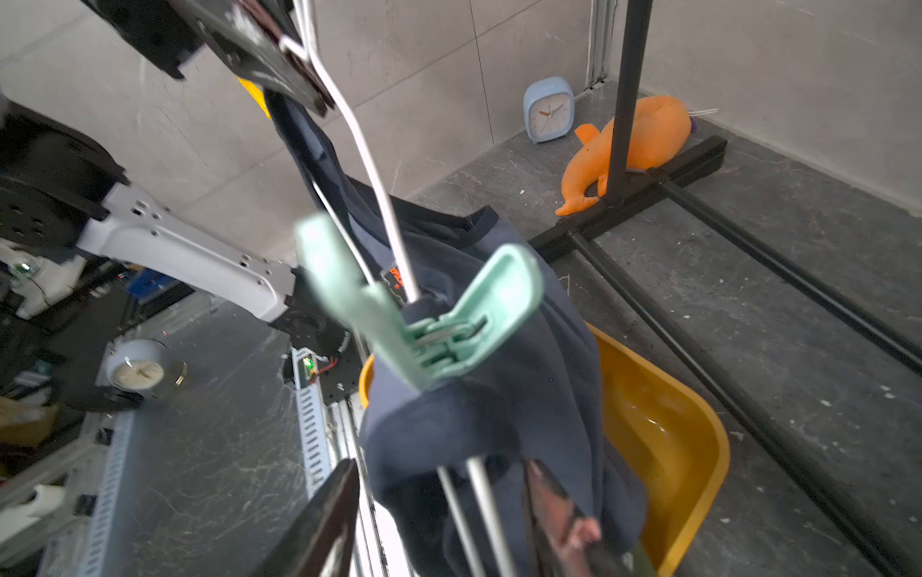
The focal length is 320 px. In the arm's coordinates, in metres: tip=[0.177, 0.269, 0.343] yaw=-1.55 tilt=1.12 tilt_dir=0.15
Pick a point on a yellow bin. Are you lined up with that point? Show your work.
Yellow bin: at (664, 427)
Spot straight below the gripper: (524, 529)
Gap right in the image ≈ 0.161 m
Gap up in the image ≈ 0.083 m
Image right, in the arm's axes = (cos(yaw), sin(yaw)) = (cos(-1.55), sin(-1.55)) = (0.021, -1.000)
Image up, in the arm's axes = (-sin(yaw), cos(yaw)) = (1.000, 0.021)
Move = gap right * image right + gap up * image up = 0.161 * (0.021, -1.000) + 0.083 * (1.000, 0.021) = (0.086, -0.159) m
Goal = tip + move = (0.177, 0.269) + (0.086, -0.159) = (0.263, 0.110) m
Distance to move = sqrt(0.086^2 + (-0.159)^2) = 0.181 m
Lined up (within 0.02 m)? 0.181 >= 0.02, so no
